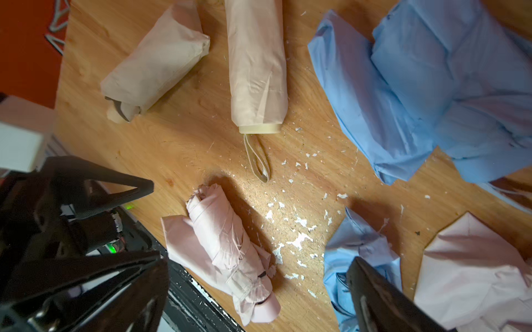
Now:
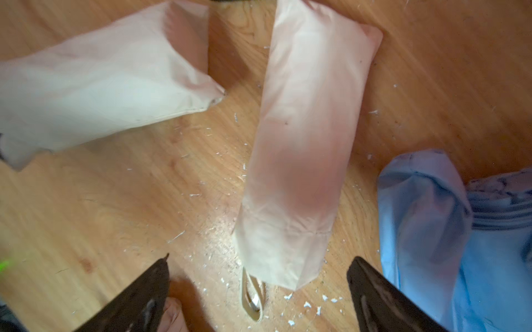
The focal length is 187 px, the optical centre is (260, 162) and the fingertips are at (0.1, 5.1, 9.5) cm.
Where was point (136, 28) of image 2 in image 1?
[161, 22]
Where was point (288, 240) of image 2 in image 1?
[253, 96]
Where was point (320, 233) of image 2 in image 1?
[271, 89]
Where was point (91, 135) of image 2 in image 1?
[156, 91]
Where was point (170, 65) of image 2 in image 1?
[179, 31]
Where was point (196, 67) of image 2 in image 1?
[191, 28]
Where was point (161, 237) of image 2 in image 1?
[203, 150]
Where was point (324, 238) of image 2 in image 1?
[277, 94]
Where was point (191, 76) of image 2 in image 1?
[189, 33]
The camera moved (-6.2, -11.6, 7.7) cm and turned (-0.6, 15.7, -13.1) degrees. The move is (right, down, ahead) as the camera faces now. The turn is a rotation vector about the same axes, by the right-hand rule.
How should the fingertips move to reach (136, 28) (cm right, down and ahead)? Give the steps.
Match in image 1: (161, 22)
Lens distortion: small, but non-square pixels can throw off triangulation
Depth ≈ 11.0 cm
Right of the camera ≈ -7.3 cm
Down from the camera ≈ -7.4 cm
Offset = (right, down, depth) - fingertips = (-7.3, -7.4, 11.0) - (0.1, 5.1, 9.5) = (-7.4, -12.5, 1.5) cm
Is that point where the fingertips would close? no
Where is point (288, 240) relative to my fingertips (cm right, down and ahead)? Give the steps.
Match in image 1: (253, 96)
Lens distortion: small
Corrected for the turn = (253, 96) rotated by (0.6, -15.7, 13.1) degrees = (217, 85)
Parallax in y = 85 - 240 = -155 px
Pixels from centre = 85 - 162 = -77 px
Depth = (focal length * move down - pixels from centre * move ahead) / parallax = (187 * (-11.6) - (-77) * 7.7) / (-155) = (-2169.2 - (-592.9)) / (-155) = -1576.3 / (-155) = 10.2 cm
Right of the camera ≈ 1.6 cm
Down from the camera ≈ 4.0 cm
Offset = (right, down, depth) - fingertips = (1.6, 4.0, 10.2) - (0.1, 5.1, 9.5) = (1.5, -1.1, 0.7) cm
Is that point where the fingertips would close? maybe
